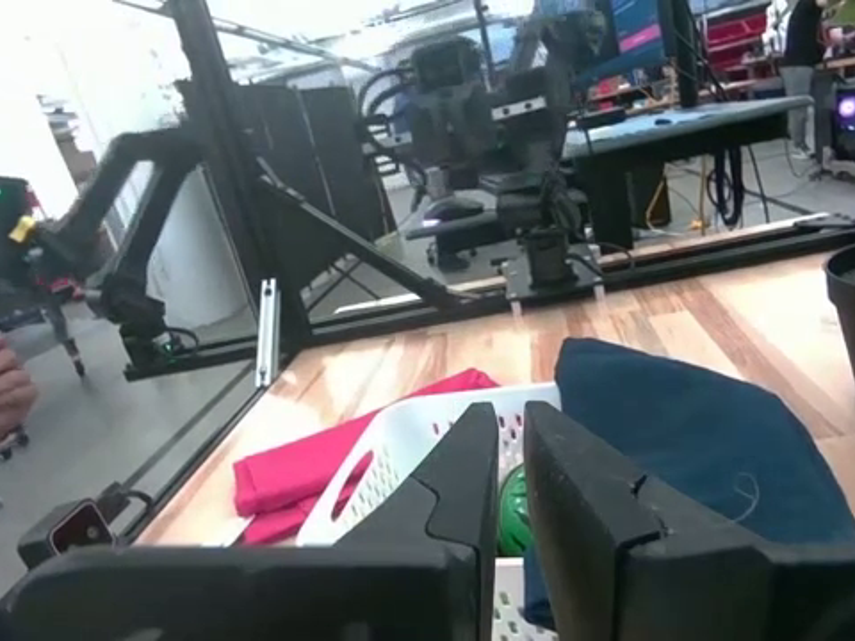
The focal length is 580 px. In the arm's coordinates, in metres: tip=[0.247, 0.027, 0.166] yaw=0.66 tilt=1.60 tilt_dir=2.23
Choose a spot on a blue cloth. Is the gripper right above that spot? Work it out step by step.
Blue cloth: pixel (686, 444)
Going straight down, the gripper lands: below the image
Gap right in the image ≈ 0.082 m
Gap up in the image ≈ 0.145 m
Image right, in the arm's axes = (cos(yaw), sin(yaw)) = (cos(0.66), sin(0.66)) = (0.790, 0.613)
Image up, in the arm's axes = (-sin(yaw), cos(yaw)) = (-0.613, 0.790)
Move = gap right × image right + gap up × image up = 0.082 × (0.790, 0.613) + 0.145 × (-0.613, 0.790) = (-0.024, 0.165) m
Goal = tip + move = (0.247, 0.027) + (-0.024, 0.165) = (0.223, 0.192) m
Length of the move = √((-0.024)² + 0.165²) = 0.167 m
Lined up (within 0.02 m)? 0.167 ≥ 0.02, so no
